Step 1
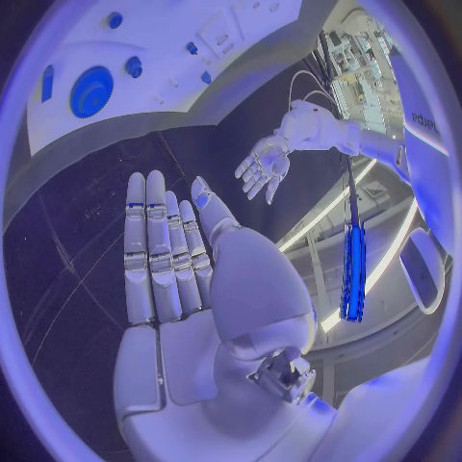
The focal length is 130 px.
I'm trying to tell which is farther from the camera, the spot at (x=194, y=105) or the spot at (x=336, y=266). spot at (x=336, y=266)
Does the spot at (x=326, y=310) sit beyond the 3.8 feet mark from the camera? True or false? True
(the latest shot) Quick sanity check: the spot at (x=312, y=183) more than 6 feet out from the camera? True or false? False
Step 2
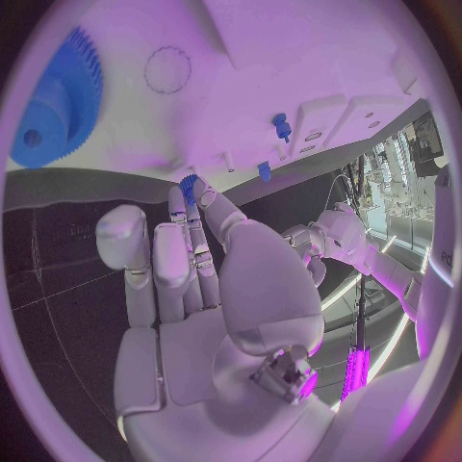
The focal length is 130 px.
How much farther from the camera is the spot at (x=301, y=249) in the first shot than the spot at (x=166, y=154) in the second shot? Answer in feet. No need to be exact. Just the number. 9
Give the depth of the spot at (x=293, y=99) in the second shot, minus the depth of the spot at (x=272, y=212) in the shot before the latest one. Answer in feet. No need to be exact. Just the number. -4
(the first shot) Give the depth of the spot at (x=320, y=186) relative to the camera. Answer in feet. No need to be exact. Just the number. 4
